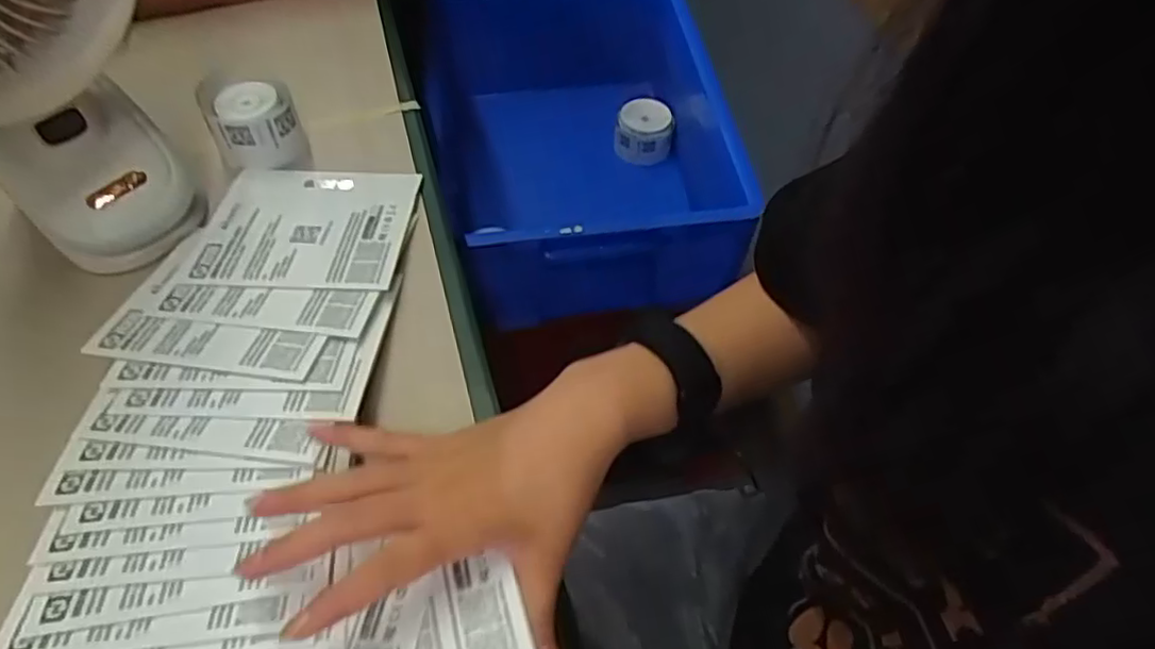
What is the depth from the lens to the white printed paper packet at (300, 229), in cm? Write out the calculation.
Edges: (182, 278), (420, 177)
Physical size parallel to the image plane ≈ 15.9 cm
Size in the image = √((420 - 182)² + (278 - 177)²) = 259 px
Focal length ≈ 690 px
Distance = focal length × physical size / size in the image = 690 × 15.9 / 259 = 42.4 cm
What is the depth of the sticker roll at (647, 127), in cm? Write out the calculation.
Edges: (644, 97), (644, 165)
Physical size parallel to the image plane ≈ 8.3 cm
Size in the image = 165 - 97 = 68 px
Distance = focal length × physical size / size in the image = 690 × 8.3 / 68 = 84.2 cm
